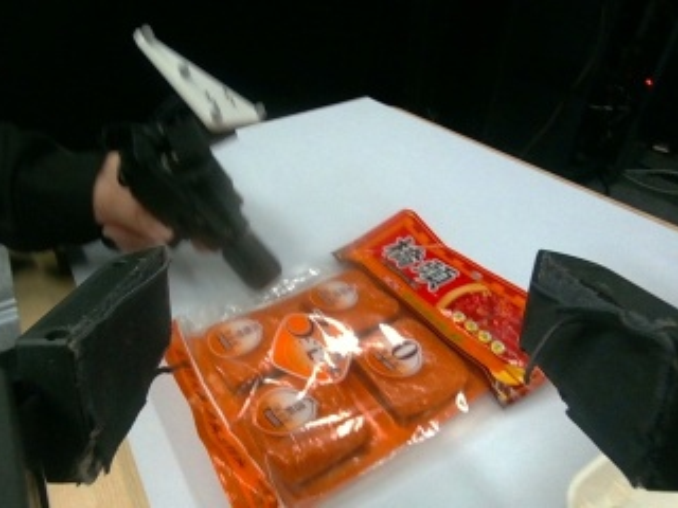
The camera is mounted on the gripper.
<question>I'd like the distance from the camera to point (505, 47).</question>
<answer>The depth is 141.8 cm.</answer>
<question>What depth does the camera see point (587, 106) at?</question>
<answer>159.7 cm, roughly.</answer>
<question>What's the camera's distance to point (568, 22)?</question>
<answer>136.7 cm.</answer>
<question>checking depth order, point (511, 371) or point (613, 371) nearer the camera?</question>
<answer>Point (613, 371) is closest.</answer>
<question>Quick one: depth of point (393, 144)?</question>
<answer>Point (393, 144) sits about 61.2 cm away.</answer>
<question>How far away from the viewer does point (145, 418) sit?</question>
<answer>About 28.0 cm.</answer>
